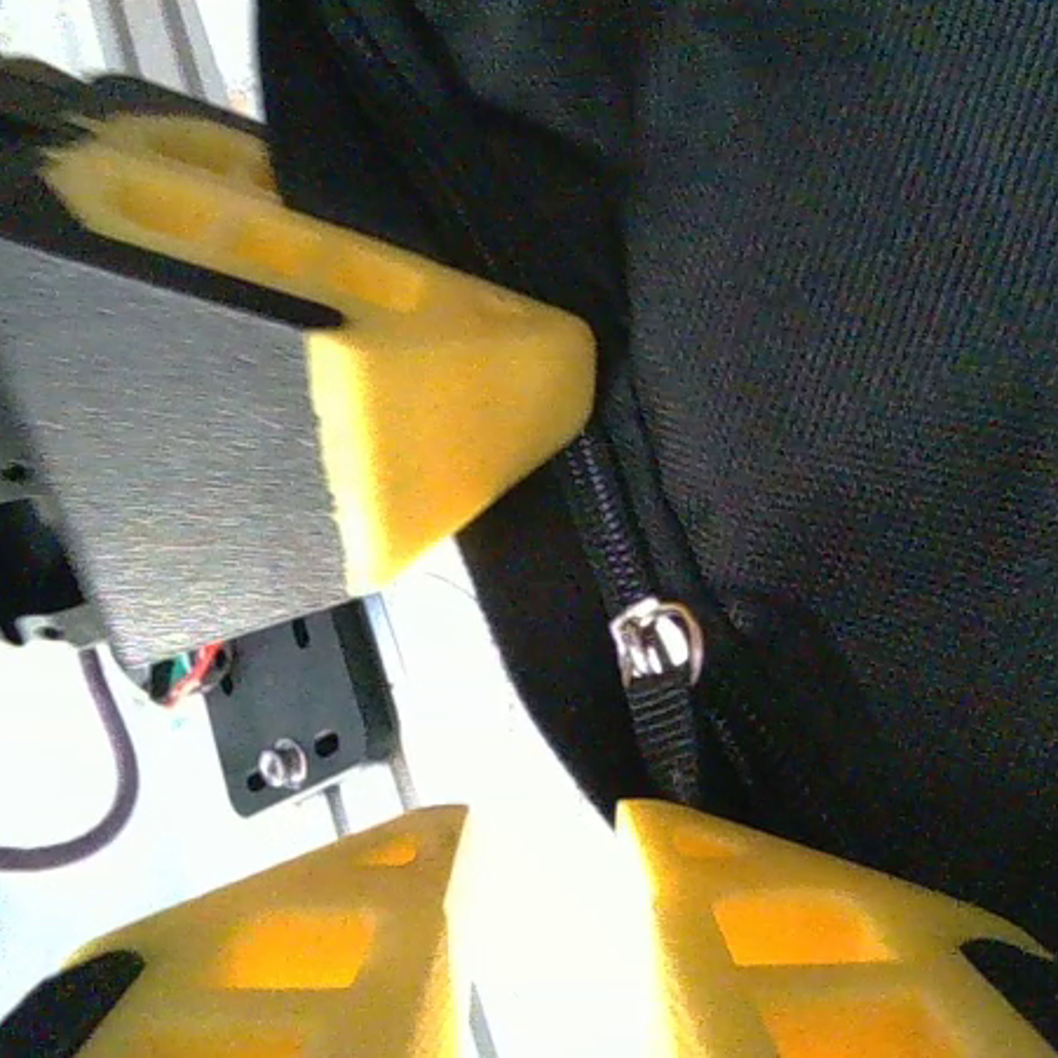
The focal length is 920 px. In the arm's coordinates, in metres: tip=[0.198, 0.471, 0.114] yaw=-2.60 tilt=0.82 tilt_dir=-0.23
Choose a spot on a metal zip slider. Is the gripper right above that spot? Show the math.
Metal zip slider: at (660, 641)
Spot straight below the gripper: (864, 719)
Error right in the image ≈ 0.001 m
Error up in the image ≈ 0.018 m
Image right, in the arm's axes = (cos(yaw), sin(yaw)) = (cos(-2.60), sin(-2.60)) = (-0.857, -0.516)
Image up, in the arm's axes = (-sin(yaw), cos(yaw)) = (0.516, -0.857)
Move = error right · image right + error up · image up = 0.001 · (-0.857, -0.516) + 0.018 · (0.516, -0.857) = (0.008, -0.016) m
Goal = tip + move = (0.198, 0.471) + (0.008, -0.016) = (0.206, 0.455) m
Distance to move = √(0.008² + (-0.016)²) = 0.018 m
Lined up (within 0.02 m)? 0.018 < 0.02, so yes
